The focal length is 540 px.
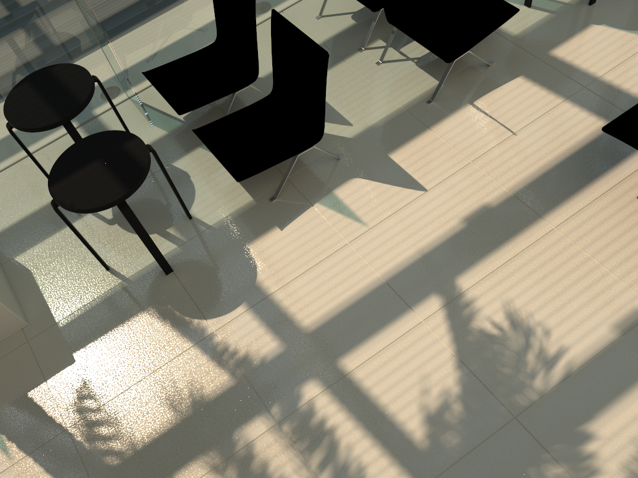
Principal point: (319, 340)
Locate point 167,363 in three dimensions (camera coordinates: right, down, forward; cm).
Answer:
(-102, 16, 366)

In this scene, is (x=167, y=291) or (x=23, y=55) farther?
(x=23, y=55)

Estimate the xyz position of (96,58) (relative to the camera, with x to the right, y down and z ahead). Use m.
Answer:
(-1.88, -2.39, 4.59)

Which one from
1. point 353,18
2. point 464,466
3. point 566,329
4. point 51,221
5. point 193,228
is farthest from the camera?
point 353,18

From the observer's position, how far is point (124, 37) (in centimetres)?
460

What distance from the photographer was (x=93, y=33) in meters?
4.45

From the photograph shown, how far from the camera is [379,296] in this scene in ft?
11.9

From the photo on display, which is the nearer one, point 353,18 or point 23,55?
point 23,55

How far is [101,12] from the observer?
14.3 ft

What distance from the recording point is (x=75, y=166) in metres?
3.53

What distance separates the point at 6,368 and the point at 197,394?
1462 millimetres

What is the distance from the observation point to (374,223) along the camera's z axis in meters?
3.92

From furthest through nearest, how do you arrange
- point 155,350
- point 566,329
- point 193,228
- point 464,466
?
point 193,228 → point 155,350 → point 566,329 → point 464,466

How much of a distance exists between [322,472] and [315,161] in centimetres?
246

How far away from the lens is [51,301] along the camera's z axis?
13.3 ft

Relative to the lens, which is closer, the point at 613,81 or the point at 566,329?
the point at 566,329

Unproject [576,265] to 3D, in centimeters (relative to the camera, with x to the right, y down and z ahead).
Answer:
(167, -48, 351)

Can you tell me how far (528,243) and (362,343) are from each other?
132cm

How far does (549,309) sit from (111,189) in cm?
284

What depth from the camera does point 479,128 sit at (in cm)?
418

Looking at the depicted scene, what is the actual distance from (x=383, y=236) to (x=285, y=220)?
76cm

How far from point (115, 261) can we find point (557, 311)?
3.15 m

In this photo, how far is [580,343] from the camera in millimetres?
3270
